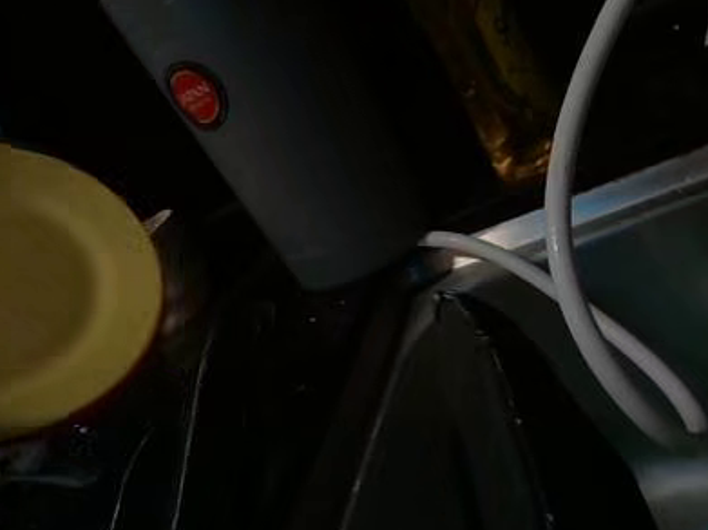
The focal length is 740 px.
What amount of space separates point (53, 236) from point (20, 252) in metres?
0.023

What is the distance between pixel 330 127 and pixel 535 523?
40.2 cm

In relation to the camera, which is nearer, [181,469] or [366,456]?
[181,469]

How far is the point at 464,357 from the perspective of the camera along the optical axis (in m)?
0.092

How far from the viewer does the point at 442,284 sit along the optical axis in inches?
19.48

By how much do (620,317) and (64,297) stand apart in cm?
33.6

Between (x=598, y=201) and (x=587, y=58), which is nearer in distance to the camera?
(x=587, y=58)

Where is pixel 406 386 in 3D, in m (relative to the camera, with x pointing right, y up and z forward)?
(0.030, -0.070, 0.432)

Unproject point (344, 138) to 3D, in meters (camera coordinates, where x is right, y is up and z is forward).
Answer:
(-0.007, 0.083, 0.460)

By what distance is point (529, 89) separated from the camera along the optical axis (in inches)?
18.37

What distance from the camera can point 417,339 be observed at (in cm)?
46.1

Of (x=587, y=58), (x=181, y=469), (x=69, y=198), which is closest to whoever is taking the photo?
(x=181, y=469)

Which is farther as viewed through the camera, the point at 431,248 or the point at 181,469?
the point at 431,248

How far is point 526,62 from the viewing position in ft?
1.522

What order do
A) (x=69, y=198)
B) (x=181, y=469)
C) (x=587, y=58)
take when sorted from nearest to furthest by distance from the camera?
(x=181, y=469)
(x=587, y=58)
(x=69, y=198)

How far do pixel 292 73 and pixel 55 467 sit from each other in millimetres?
314

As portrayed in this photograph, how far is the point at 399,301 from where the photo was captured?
1.620 ft

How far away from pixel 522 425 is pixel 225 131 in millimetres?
404

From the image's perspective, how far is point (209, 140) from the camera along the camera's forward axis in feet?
1.534

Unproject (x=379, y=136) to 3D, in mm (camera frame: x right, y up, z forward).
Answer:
(16, 87, 475)

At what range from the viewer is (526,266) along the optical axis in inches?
17.99

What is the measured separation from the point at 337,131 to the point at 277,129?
0.038 metres

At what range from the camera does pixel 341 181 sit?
1.528ft
